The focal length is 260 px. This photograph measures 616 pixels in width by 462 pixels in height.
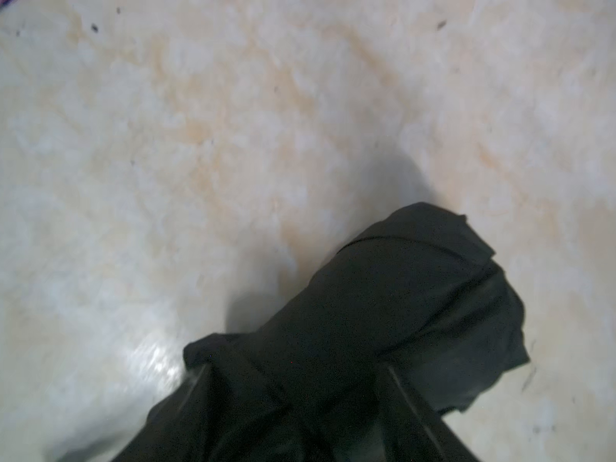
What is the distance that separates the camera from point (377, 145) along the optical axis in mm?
146

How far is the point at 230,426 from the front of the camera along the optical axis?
72 mm

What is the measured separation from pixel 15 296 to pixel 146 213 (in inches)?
2.73

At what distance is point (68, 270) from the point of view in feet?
0.397

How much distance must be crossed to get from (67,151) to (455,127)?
21.0 centimetres

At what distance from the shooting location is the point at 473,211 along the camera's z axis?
15.1 centimetres

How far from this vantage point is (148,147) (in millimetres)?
131

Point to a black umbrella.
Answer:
(401, 300)

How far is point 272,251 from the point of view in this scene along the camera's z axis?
0.439 feet

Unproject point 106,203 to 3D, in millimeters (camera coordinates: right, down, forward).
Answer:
(-101, -13, 126)

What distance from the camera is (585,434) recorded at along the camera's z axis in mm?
149

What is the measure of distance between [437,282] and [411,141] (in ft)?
0.284

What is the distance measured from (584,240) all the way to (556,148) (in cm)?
5.4

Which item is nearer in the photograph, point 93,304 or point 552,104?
point 93,304

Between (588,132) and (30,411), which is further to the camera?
(588,132)

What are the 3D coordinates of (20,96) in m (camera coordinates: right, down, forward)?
(-0.145, -0.064, 0.125)

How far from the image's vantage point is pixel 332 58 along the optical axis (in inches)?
5.79

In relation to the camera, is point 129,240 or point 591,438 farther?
point 591,438
